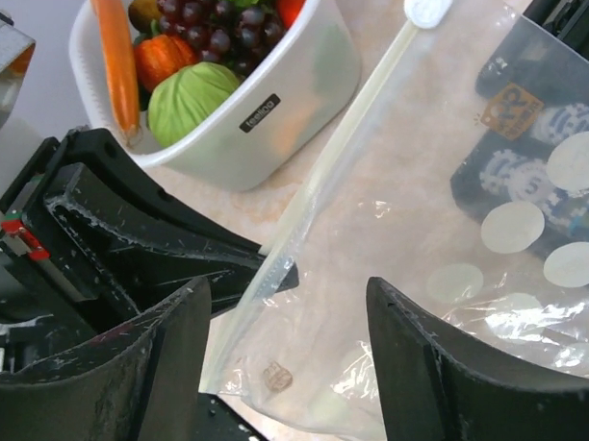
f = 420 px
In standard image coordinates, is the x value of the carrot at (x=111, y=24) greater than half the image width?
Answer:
no
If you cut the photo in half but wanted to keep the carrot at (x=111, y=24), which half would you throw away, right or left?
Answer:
right
